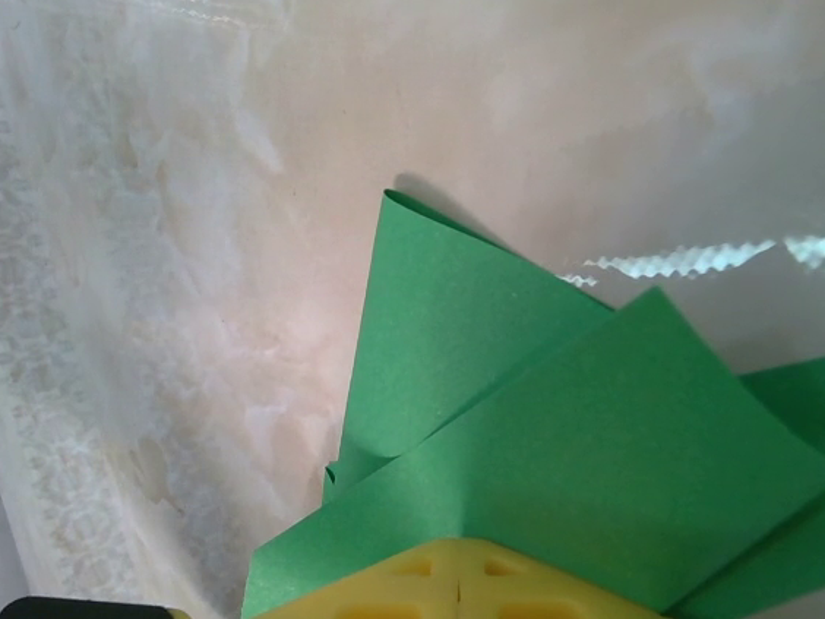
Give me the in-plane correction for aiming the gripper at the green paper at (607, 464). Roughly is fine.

Right 0.02 m, up 0.03 m.

